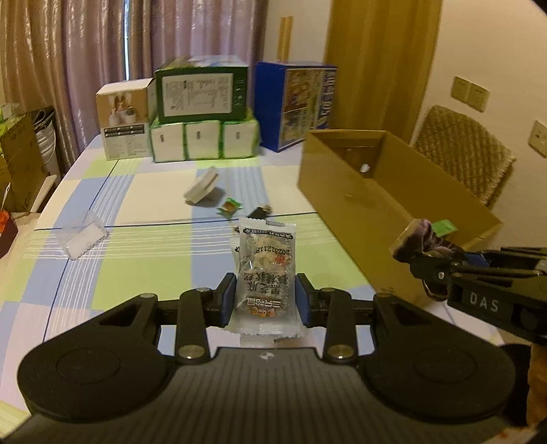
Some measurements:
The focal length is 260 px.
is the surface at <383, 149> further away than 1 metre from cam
No.

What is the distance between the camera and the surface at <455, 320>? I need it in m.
0.294 metres.

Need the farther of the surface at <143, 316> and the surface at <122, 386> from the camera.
The surface at <143, 316>.

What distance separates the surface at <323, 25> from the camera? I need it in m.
0.648 metres.

